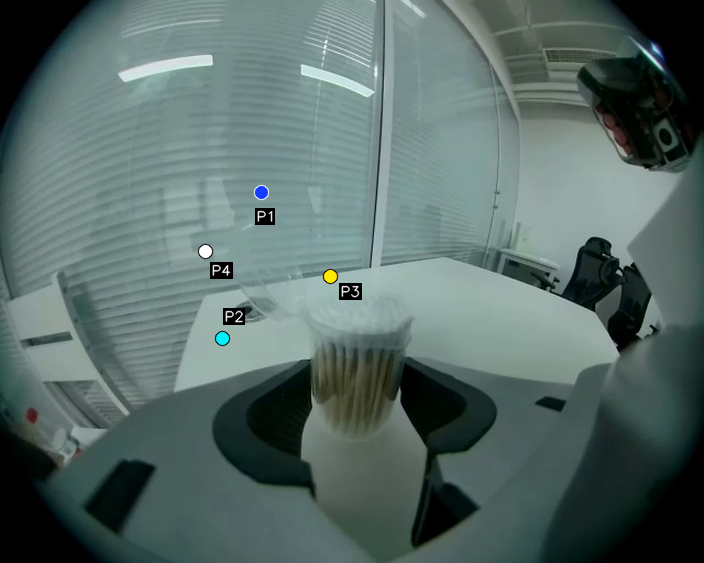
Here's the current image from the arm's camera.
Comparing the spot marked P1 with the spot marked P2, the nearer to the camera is the spot marked P2.
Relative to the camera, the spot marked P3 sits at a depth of 0.376 m.
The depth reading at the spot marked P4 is 0.234 m.
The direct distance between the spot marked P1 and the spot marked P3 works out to 0.223 m.
